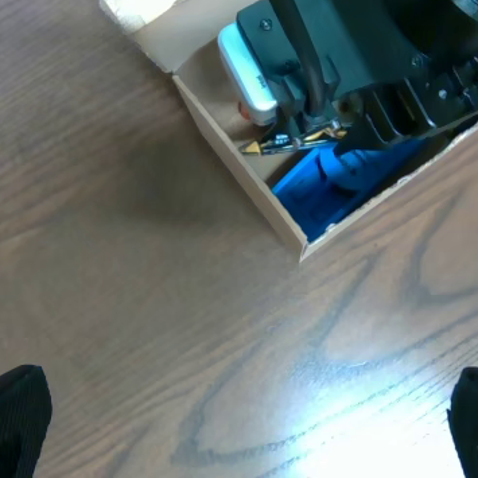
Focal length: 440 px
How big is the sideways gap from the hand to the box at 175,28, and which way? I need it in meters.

Left: 0.044 m.

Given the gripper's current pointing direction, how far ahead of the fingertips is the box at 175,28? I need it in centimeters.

23.6 cm.

